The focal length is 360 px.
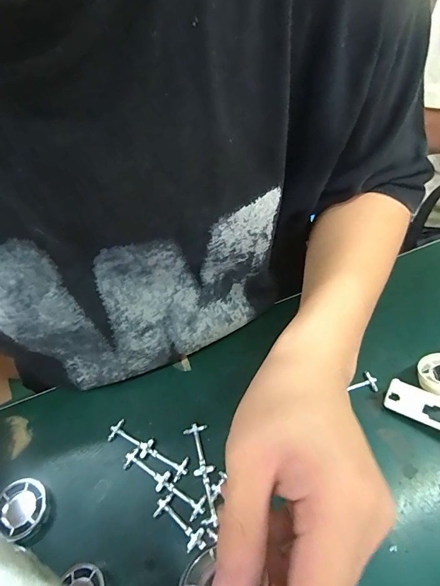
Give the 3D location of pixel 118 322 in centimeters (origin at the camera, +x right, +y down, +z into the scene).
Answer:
(-7.5, 2.2, 26.8)

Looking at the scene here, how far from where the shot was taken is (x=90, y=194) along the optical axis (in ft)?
0.651

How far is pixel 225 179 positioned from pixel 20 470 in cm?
27.3

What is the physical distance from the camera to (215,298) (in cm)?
32.6

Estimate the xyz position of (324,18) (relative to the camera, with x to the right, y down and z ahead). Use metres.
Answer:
(0.055, -0.143, 0.189)

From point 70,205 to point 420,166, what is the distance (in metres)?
0.283

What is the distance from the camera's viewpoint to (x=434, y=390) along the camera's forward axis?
0.279 m

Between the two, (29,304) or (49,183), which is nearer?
(49,183)

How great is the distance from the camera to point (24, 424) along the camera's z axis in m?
0.310

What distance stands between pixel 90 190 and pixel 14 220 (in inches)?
1.75

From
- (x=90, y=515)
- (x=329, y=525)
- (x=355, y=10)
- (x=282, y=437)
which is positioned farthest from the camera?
(x=90, y=515)

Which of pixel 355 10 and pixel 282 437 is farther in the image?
pixel 355 10

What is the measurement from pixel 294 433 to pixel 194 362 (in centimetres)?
18.4

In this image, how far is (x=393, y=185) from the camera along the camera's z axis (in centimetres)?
29.9

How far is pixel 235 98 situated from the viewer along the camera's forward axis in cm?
19.6

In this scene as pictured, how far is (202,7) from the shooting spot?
167 mm

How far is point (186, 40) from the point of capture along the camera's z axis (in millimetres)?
171

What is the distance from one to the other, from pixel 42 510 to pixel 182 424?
0.378 ft

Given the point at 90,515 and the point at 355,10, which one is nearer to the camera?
the point at 355,10

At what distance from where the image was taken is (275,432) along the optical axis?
0.163 m

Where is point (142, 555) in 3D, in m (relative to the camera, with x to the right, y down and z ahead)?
(-0.053, 0.178, 0.247)

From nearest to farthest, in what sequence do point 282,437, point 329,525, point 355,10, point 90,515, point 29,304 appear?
point 329,525 → point 282,437 → point 355,10 → point 29,304 → point 90,515

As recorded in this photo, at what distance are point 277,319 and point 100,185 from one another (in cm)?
21.8
